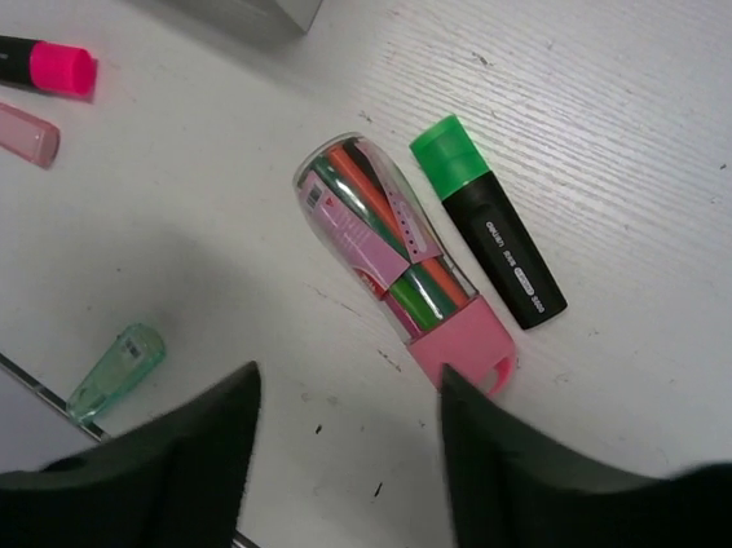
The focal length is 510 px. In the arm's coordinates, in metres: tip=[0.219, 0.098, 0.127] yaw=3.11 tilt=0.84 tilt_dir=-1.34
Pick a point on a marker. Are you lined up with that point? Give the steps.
Marker: pixel (31, 63)
Going straight down, the gripper lands at: (407, 341)
Gap right in the picture ≈ -0.230 m
Gap up in the picture ≈ 0.152 m
Picture right, in the arm's axes = (cos(yaw), sin(yaw)) = (cos(3.11), sin(3.11)) = (-1.000, 0.032)
Picture up, in the arm's axes = (-sin(yaw), cos(yaw)) = (-0.032, -1.000)
Move = gap right * picture right + gap up * picture up = -0.230 * (-1.000, 0.032) + 0.152 * (-0.032, -1.000) = (0.225, -0.159) m
Target = tip + move = (0.219, 0.098) + (0.225, -0.159) = (0.444, -0.061) m
Length of the move = sqrt(0.225^2 + (-0.159)^2) = 0.276 m
Lined up (within 0.02 m)? 0.276 >= 0.02, so no
